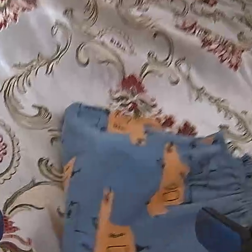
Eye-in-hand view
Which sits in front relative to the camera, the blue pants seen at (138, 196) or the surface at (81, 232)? surface at (81, 232)
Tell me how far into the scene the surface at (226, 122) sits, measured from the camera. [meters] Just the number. 0.460
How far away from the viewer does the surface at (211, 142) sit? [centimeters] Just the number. 35.9
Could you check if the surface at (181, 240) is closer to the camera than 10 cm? No.
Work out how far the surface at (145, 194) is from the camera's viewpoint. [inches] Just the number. 10.7
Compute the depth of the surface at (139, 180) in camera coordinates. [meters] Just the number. 0.274
